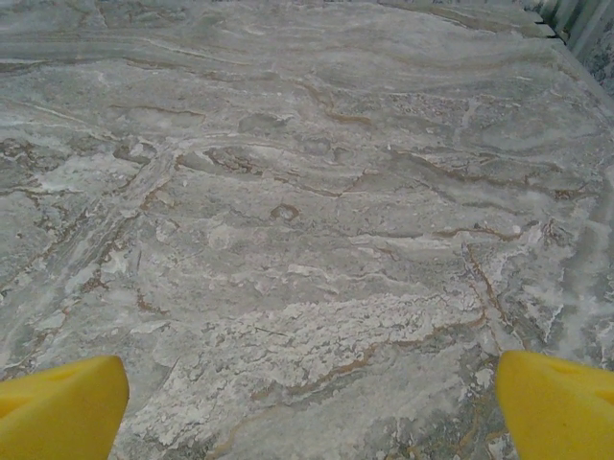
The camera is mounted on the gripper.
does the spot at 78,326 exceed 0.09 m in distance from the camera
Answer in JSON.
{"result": true}
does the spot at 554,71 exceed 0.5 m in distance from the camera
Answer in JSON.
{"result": false}
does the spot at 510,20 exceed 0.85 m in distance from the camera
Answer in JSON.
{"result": false}
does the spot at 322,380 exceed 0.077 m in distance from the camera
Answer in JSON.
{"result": true}
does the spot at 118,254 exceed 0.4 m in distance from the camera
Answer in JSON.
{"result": false}
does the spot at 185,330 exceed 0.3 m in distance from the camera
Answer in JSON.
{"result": false}
